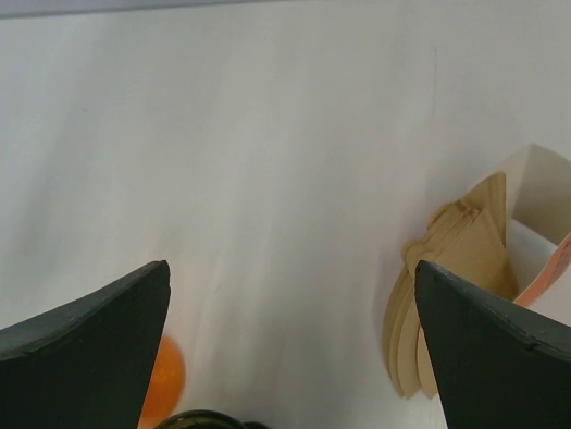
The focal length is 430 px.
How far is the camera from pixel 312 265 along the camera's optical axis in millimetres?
394

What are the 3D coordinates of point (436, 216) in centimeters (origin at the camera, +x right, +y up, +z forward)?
(10.2, -0.1, 28.4)

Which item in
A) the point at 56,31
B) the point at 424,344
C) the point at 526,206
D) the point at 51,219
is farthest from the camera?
the point at 56,31

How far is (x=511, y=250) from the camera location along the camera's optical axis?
355mm

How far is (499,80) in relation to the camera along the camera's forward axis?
432 millimetres

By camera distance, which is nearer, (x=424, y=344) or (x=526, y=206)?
(x=424, y=344)

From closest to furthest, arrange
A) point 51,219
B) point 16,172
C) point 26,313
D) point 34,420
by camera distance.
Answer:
point 34,420 < point 26,313 < point 51,219 < point 16,172

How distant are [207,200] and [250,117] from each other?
0.11 metres

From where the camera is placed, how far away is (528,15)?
46.0 centimetres

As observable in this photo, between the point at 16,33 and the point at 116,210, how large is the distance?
0.40 m

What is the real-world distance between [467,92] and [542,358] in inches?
16.49

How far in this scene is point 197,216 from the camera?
17.51 inches

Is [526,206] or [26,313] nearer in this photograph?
[526,206]

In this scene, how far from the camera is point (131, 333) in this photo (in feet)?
0.38

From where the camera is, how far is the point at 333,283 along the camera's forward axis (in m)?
0.38

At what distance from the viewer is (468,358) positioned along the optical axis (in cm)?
10.2

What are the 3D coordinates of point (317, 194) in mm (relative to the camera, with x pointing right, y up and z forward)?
(31, 20, 424)

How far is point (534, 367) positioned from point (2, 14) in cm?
87.5

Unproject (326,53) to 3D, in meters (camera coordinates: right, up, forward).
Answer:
(0.048, 0.188, 0.499)

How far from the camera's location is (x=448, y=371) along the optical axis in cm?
11.5

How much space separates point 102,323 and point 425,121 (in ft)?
1.31

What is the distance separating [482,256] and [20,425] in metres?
0.29

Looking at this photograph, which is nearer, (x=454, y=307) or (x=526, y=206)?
(x=454, y=307)
